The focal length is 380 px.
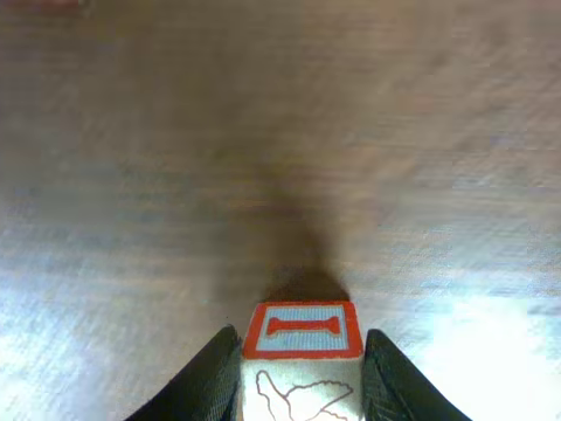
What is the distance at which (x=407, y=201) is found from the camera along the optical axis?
4.16 inches

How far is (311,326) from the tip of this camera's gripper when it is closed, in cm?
0.6

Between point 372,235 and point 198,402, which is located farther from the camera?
point 372,235

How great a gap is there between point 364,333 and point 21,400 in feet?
0.393

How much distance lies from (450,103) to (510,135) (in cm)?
1.9

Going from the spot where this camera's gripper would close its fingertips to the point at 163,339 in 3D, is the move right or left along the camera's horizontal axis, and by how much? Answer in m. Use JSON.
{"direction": "left", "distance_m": 0.042}

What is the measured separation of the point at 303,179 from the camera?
107mm

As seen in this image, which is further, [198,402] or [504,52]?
[504,52]

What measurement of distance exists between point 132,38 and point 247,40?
3.1cm

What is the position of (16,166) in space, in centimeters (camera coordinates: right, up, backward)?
(-7.7, 1.3, -11.5)

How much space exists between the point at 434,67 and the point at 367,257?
55 mm

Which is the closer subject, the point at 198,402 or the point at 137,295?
the point at 198,402

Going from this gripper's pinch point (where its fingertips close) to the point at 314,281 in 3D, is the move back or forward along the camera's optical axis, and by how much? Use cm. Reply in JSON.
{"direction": "forward", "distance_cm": 1.9}

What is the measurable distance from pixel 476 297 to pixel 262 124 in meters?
0.081

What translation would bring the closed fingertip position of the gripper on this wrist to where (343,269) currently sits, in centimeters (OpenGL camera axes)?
(1.4, 1.7, -1.7)

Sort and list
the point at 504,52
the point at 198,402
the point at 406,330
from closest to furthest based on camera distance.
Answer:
1. the point at 198,402
2. the point at 504,52
3. the point at 406,330

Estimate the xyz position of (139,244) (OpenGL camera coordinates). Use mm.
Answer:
(-42, -10, -117)

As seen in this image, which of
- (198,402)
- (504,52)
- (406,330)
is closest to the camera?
(198,402)

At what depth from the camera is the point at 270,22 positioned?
0.323 feet

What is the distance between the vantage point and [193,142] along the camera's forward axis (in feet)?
0.353

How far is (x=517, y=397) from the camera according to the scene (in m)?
0.116

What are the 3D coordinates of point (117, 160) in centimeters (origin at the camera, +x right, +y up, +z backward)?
(-4.7, 1.4, -11.1)

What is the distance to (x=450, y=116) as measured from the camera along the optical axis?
0.099 meters

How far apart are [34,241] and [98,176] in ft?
0.101

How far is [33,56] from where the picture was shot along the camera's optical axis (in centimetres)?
10.7

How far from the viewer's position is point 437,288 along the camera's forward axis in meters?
0.110

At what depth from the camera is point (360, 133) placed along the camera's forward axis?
0.337 ft
